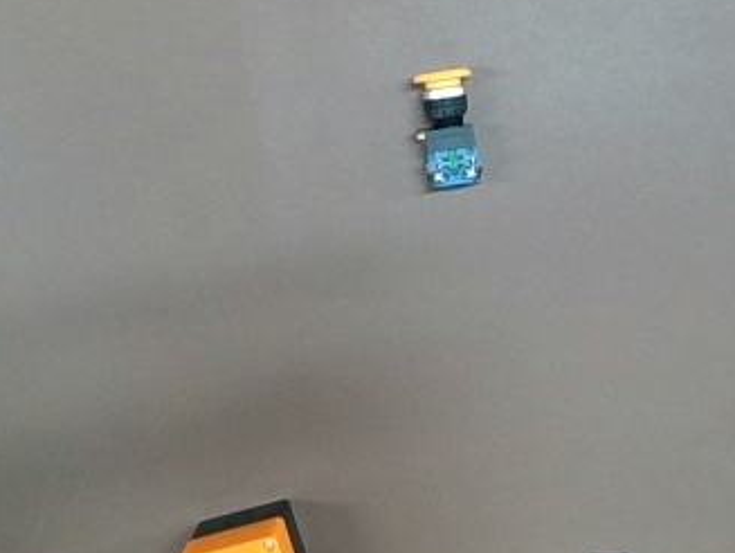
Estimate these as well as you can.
Operator: distance camera the point at (x=261, y=201)
A rough figure will do. Answer in a sentence.
Robot: The distance from the camera to the point at (x=261, y=201) comes out to 615 mm.
Operator: distance camera the point at (x=731, y=313)
A rough figure will do. Answer in a sentence.
Robot: The distance from the camera to the point at (x=731, y=313) comes out to 609 mm.
Operator: distance camera the point at (x=250, y=457)
A rough figure will do. Answer in a sentence.
Robot: The distance from the camera to the point at (x=250, y=457) comes out to 646 mm.
Operator: distance camera the point at (x=345, y=466)
A rough figure will do. Answer in a sentence.
Robot: The distance from the camera to the point at (x=345, y=466) comes out to 643 mm.
Operator: distance camera the point at (x=576, y=91)
A rough figure will do. Answer in a sentence.
Robot: The distance from the camera to the point at (x=576, y=91) comes out to 590 mm.
